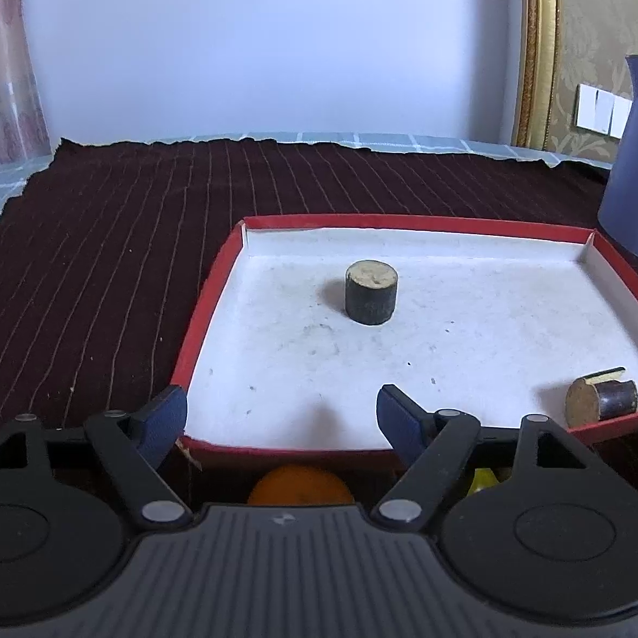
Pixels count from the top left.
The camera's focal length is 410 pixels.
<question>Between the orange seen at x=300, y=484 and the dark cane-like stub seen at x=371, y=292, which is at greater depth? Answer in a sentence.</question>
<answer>Between the orange seen at x=300, y=484 and the dark cane-like stub seen at x=371, y=292, the more distant from the lens is the dark cane-like stub.</answer>
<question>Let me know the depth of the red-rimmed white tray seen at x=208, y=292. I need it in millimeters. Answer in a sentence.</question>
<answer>From the viewpoint of this photo, the red-rimmed white tray seen at x=208, y=292 is 237 millimeters away.</answer>
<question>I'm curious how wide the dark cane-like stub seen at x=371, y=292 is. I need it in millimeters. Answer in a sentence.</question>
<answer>The real width of the dark cane-like stub seen at x=371, y=292 is roughly 32 millimeters.</answer>
